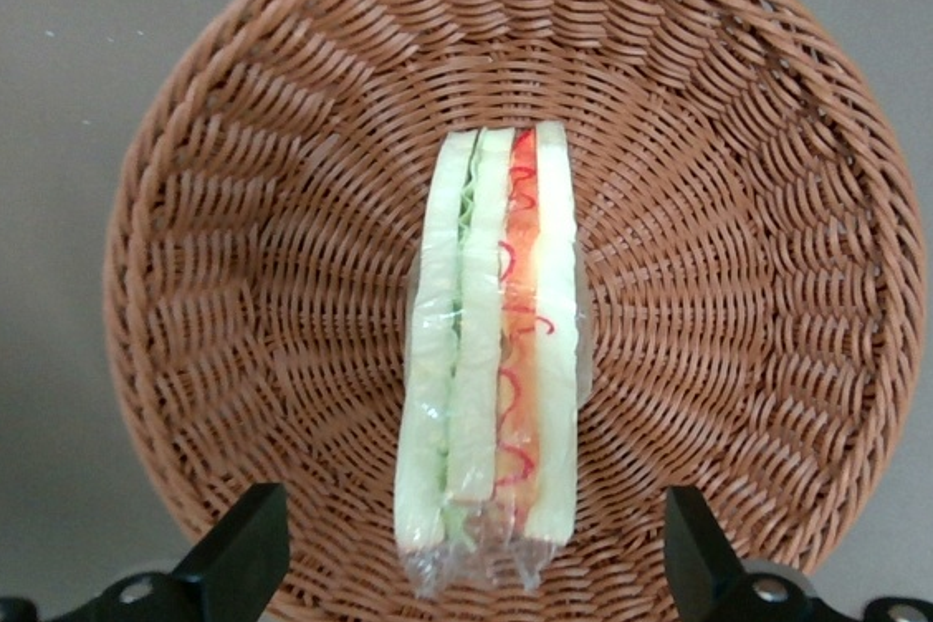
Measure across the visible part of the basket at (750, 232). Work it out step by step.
Physical size: about 28.8 cm
Edges: (106, 283), (922, 283)
Size in the image = 922 - 106 = 816 px
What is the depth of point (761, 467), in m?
0.269
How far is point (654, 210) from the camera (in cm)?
26.2
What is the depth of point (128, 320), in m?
0.226
